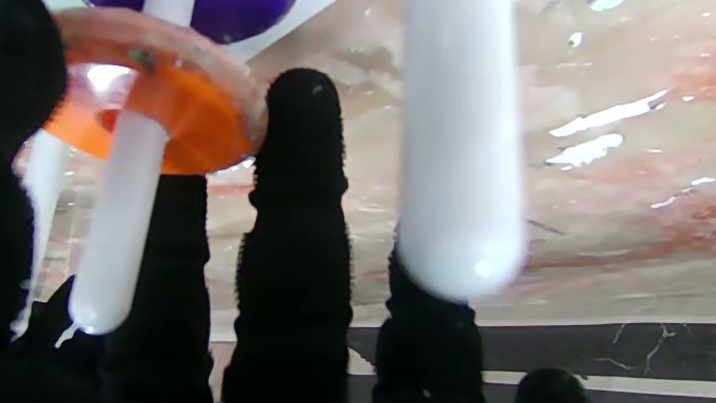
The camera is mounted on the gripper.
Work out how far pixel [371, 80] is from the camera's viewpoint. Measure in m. about 0.205 m
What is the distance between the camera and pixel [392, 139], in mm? about 246 mm
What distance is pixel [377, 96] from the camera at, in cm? about 21.4 cm
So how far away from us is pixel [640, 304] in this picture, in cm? about 53.2 cm
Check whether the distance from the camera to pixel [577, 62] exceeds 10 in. no
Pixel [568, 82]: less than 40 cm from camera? yes
